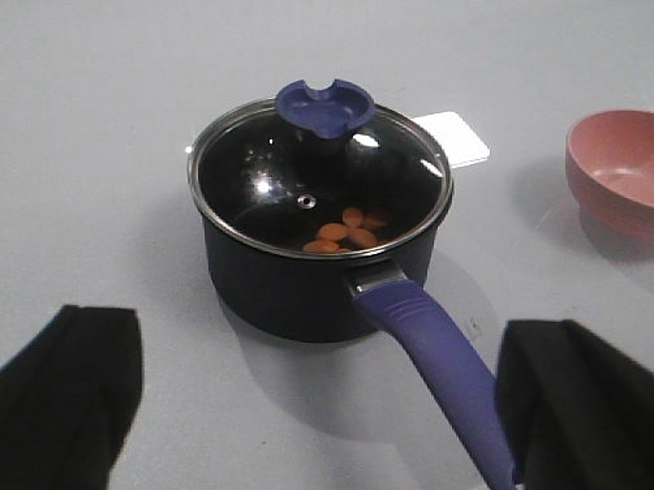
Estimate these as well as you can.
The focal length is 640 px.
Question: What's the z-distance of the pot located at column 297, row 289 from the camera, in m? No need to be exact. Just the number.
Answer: 0.38

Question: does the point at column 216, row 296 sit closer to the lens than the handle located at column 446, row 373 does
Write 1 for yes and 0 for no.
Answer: 0

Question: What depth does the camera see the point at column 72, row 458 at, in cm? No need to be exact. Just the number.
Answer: 8

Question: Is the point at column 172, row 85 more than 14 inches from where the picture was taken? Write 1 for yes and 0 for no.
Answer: 1

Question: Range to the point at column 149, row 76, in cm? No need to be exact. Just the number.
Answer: 66

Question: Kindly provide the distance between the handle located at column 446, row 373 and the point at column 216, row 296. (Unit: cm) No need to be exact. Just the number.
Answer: 21

